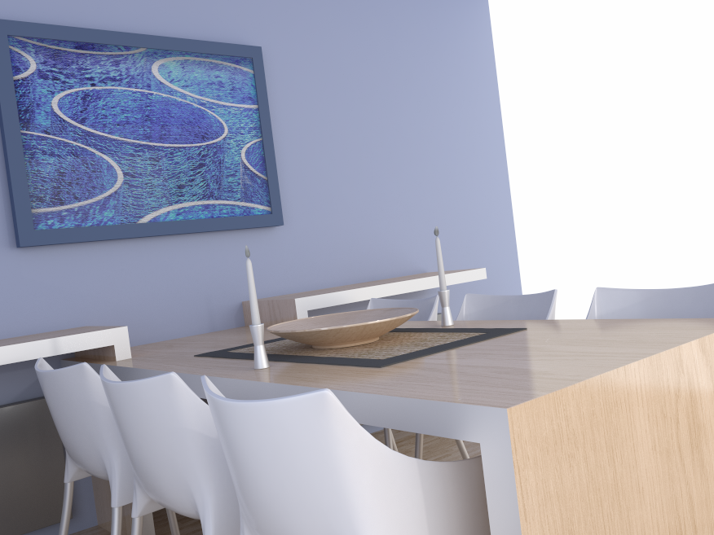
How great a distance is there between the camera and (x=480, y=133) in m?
4.77

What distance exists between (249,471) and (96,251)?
82.0 inches

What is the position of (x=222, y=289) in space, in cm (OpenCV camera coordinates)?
(-65, 11, 350)

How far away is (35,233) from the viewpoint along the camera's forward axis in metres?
2.91

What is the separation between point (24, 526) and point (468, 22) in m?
3.84

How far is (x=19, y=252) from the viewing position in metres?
2.93

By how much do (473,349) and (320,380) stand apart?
43cm

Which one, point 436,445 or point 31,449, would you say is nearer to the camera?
point 31,449

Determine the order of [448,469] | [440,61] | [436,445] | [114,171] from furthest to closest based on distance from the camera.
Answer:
[440,61]
[436,445]
[114,171]
[448,469]

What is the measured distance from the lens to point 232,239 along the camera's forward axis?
3550 millimetres

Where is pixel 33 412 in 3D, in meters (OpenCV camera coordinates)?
(-1.27, 0.57, 2.85)

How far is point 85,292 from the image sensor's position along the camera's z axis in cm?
309

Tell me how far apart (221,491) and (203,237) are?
195 cm

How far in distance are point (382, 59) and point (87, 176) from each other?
1950 millimetres

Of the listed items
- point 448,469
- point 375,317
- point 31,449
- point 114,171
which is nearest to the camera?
point 448,469

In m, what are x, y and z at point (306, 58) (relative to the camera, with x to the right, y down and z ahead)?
(-0.27, -1.13, 3.91)

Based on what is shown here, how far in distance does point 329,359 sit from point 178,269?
157cm

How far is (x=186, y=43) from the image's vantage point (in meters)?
3.38

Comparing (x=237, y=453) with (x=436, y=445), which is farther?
(x=436, y=445)

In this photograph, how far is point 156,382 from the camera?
1633 mm

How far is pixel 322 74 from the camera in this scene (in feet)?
13.0

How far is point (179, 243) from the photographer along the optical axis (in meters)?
3.37

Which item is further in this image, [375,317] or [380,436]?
[380,436]
